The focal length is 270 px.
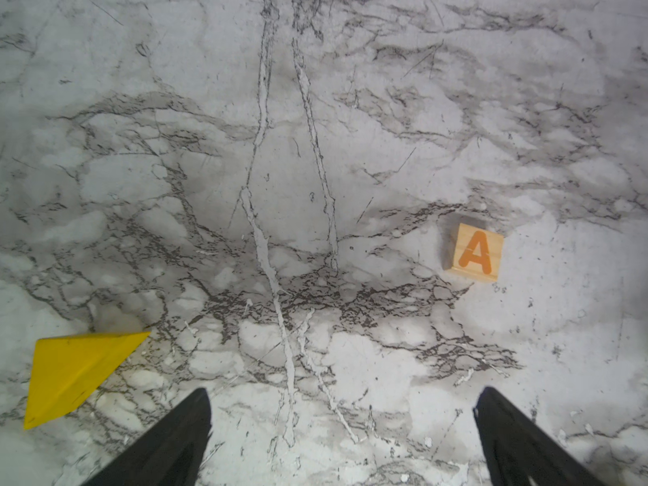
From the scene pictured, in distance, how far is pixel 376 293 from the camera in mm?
180

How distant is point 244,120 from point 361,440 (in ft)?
0.711

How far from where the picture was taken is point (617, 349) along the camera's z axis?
0.553ft

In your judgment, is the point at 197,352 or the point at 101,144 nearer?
the point at 197,352

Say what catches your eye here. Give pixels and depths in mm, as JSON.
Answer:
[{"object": "yellow wedge", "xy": [71, 375], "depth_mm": 147}]

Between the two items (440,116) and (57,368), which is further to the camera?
(440,116)

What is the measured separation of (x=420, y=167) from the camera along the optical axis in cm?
19.6

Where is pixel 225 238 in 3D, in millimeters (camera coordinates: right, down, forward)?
(-65, -2, 189)

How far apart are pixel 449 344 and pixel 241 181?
0.175 m

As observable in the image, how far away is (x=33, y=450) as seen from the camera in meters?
0.168

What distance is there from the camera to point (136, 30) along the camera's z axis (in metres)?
0.221

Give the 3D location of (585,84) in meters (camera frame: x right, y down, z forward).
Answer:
(0.209, -0.119, 0.206)

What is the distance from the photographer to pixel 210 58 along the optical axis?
215mm

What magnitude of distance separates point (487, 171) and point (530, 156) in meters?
0.036

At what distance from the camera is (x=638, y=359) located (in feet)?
0.548

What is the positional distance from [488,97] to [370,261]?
153mm

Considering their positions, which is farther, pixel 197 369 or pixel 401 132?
pixel 401 132

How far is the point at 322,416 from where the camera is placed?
0.166 m
